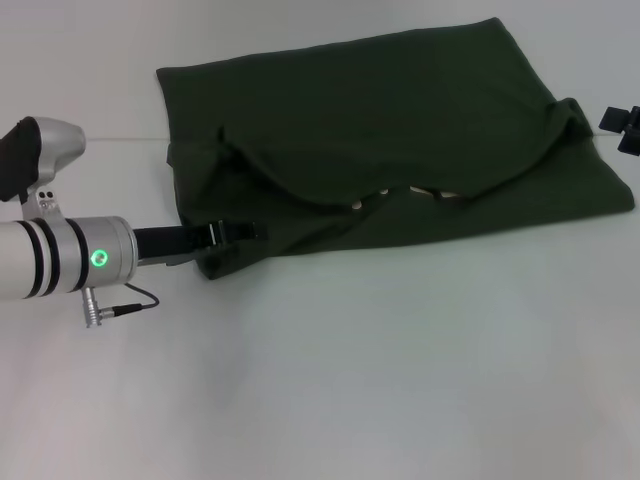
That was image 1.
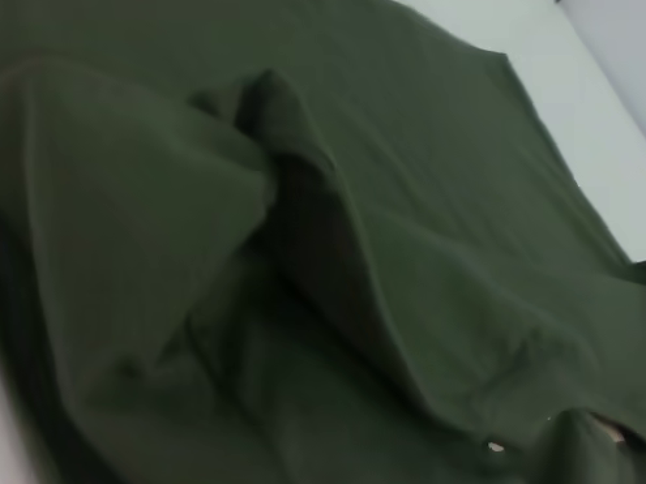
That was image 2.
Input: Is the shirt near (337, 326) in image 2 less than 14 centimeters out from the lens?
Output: no
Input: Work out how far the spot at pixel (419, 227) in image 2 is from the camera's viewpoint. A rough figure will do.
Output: 40 centimeters
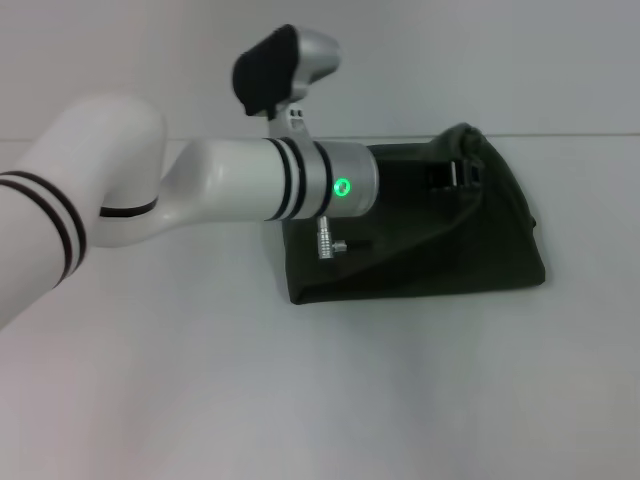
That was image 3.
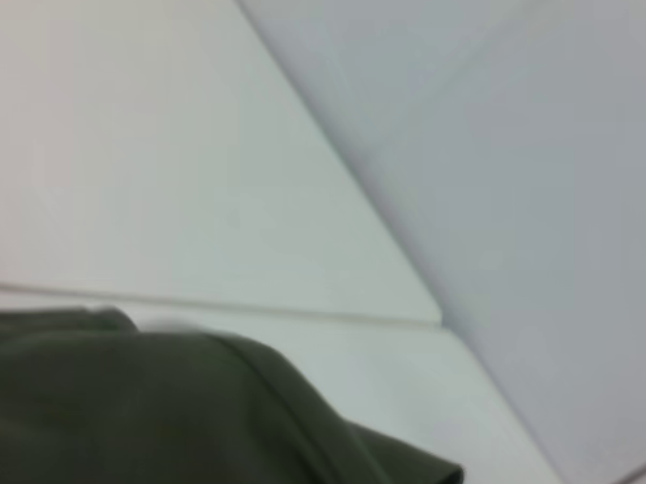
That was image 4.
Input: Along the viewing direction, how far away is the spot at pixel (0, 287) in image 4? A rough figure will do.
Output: 34 centimeters
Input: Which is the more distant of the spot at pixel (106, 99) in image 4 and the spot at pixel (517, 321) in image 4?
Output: the spot at pixel (517, 321) in image 4
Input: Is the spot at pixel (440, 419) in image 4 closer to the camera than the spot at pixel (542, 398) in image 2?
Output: no
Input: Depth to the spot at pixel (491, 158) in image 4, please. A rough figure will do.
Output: 73 centimeters
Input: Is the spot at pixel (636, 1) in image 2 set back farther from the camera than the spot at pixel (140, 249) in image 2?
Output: yes
